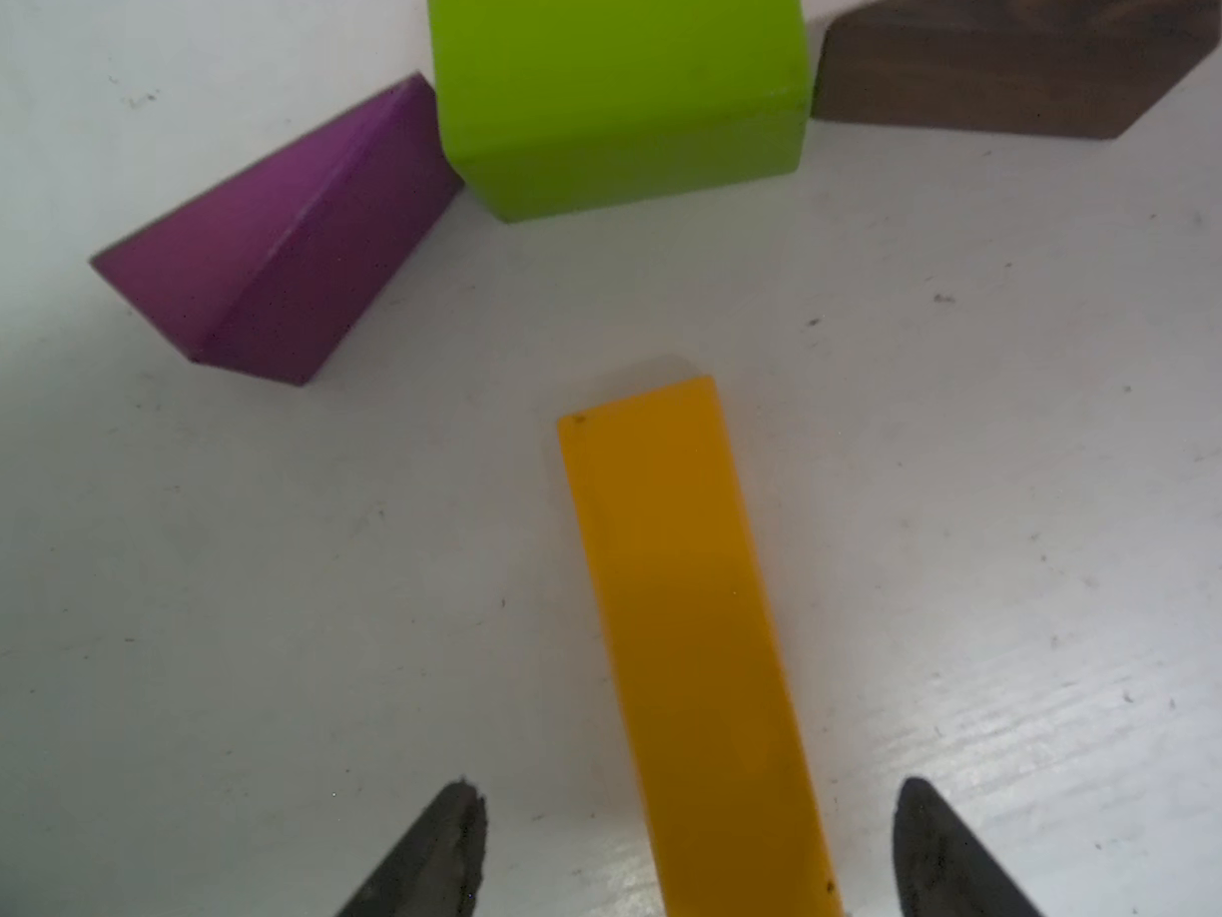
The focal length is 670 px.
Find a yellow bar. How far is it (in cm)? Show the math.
Position in the image: (695, 666)
Edges: (616, 693), (780, 653)
Size in pixels = √((780 − 616)² + (693 − 653)²) = 169 px
Real size ≈ 2.9 cm
Distance = focal length × real size / size in pixels = 670 × 2.9 / 169 = 11.5 cm
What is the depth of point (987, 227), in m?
0.13
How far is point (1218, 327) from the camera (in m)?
0.13
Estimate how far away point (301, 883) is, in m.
0.13
